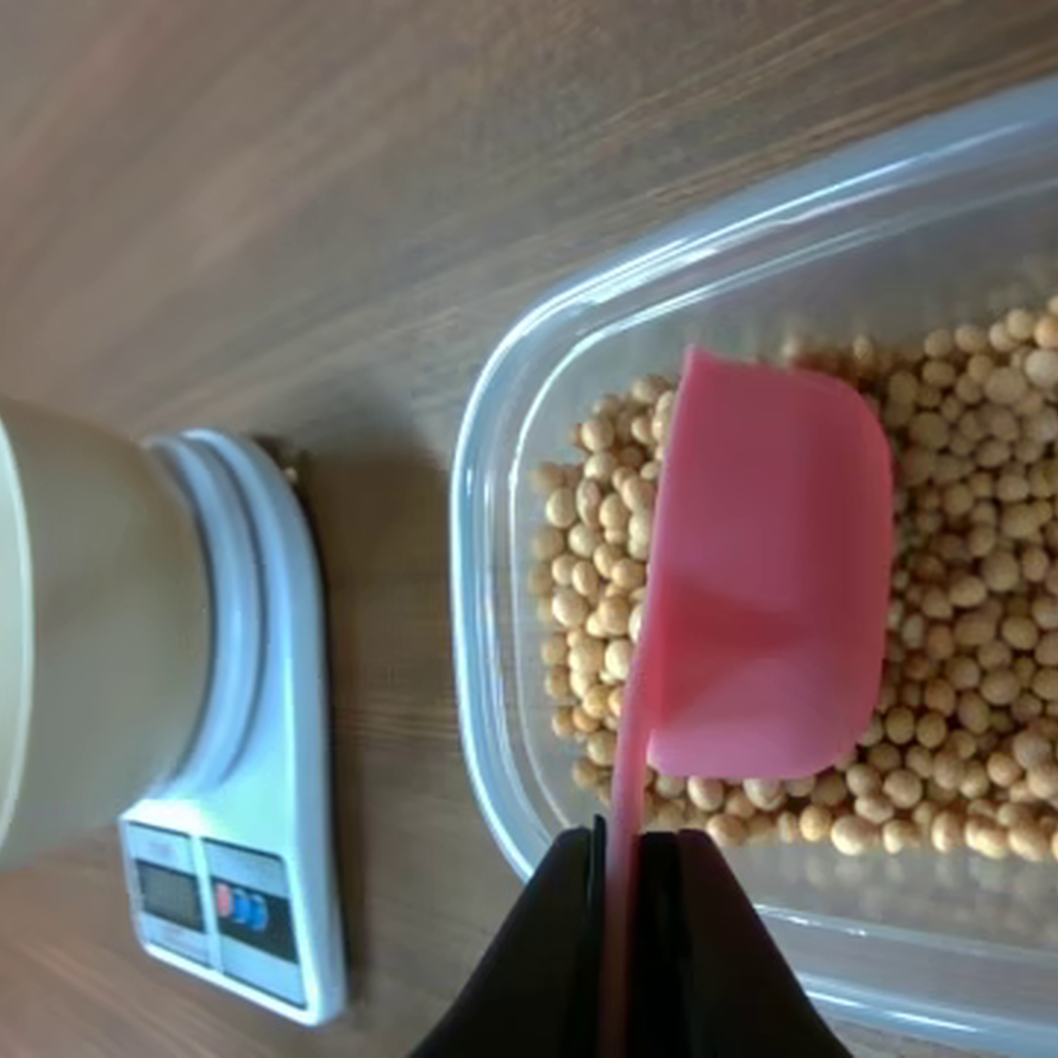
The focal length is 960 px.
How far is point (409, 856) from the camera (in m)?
0.31
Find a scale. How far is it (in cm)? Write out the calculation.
Location: (224, 836)
Edges: (201, 429), (238, 995)
Span in the image = sqrt((238 - 201)^2 + (995 - 429)^2) = 567 px
True span: about 21.8 cm
Distance from the camera = focal length * true span / span in the image = 960 * 21.8 / 567 = 36.9 cm
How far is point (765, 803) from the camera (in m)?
0.17
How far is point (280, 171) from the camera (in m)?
0.39
